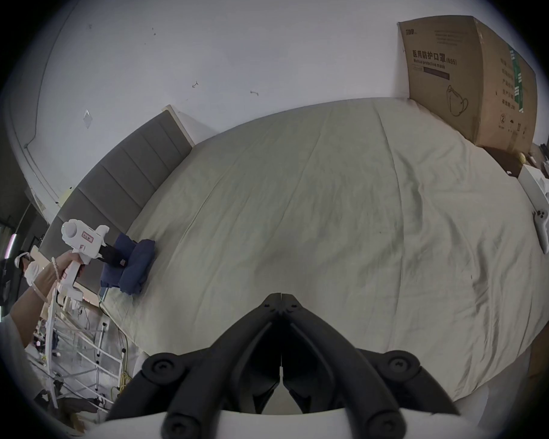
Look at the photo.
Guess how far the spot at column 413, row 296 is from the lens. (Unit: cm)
about 16.2 cm
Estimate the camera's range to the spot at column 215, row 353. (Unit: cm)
about 5.0 cm
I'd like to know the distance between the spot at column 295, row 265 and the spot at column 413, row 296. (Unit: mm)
about 182 mm
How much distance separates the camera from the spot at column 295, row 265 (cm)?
about 25.9 cm
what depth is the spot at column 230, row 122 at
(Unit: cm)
about 99.8 cm
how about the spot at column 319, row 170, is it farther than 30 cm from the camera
yes
